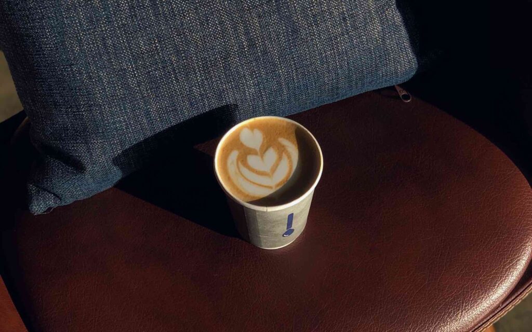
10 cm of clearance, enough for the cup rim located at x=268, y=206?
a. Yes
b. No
a
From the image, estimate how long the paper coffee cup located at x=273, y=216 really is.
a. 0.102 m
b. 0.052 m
a
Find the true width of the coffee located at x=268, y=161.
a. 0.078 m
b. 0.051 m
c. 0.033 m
a
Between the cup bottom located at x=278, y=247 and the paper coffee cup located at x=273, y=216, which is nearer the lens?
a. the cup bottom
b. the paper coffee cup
b
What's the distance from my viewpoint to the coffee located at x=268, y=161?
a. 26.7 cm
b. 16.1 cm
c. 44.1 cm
c
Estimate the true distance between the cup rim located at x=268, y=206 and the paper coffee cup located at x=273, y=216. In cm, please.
1.5 cm
